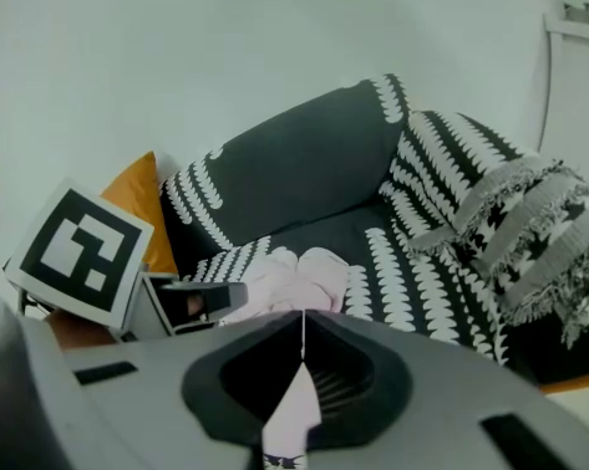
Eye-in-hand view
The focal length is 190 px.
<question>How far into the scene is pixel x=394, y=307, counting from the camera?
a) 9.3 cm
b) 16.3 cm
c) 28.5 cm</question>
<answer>c</answer>
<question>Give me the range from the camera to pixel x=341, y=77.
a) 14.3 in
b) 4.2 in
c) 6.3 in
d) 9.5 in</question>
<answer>a</answer>
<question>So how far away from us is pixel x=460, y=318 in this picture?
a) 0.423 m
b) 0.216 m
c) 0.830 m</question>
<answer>b</answer>
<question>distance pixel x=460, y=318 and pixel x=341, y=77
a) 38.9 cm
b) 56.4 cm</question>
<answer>b</answer>
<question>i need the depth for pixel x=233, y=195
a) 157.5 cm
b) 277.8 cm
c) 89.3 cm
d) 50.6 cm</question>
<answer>d</answer>
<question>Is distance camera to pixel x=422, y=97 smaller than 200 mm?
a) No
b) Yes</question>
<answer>a</answer>
